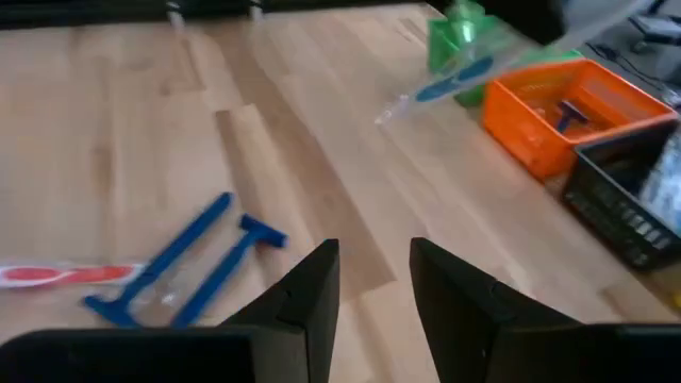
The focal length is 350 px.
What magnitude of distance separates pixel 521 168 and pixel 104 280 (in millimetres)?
358

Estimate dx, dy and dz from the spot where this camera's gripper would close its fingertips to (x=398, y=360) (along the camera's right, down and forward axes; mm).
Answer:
(20, 84, 99)

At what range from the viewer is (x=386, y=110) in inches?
15.08

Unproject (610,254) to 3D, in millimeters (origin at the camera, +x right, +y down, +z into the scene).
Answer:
(215, 52, 279)

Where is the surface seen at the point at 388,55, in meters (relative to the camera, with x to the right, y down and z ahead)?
(0.056, -0.184, 0.468)

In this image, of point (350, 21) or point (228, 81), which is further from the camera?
point (350, 21)

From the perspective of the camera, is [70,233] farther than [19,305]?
Yes

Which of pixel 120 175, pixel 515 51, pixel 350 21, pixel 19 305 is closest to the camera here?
pixel 515 51

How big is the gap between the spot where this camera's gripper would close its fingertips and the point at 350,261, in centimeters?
14.5

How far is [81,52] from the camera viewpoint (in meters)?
0.40

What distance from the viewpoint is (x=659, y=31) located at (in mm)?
2579

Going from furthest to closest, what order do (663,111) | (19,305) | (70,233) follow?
(663,111), (70,233), (19,305)

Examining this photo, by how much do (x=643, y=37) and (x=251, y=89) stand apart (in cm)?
352.9

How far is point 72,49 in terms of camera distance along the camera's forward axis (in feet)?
1.31

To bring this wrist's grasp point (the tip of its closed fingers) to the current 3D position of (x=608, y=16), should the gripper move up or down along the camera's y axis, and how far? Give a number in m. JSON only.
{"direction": "up", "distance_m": 0.088}

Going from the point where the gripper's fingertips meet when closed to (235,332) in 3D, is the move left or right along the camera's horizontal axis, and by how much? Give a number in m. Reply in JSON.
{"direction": "left", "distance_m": 0.022}

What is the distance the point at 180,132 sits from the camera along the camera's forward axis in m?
0.32

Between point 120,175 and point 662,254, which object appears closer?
point 662,254

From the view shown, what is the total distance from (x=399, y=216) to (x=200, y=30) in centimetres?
38.3

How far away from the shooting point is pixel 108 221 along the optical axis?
250 millimetres

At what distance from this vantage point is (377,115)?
374mm

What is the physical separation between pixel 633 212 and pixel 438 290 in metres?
0.25

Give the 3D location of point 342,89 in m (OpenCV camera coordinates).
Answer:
(-0.007, -0.118, 0.400)

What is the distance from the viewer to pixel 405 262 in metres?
0.25

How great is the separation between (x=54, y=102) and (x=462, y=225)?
401mm

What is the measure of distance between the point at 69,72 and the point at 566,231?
518 millimetres

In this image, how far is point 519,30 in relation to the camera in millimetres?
150
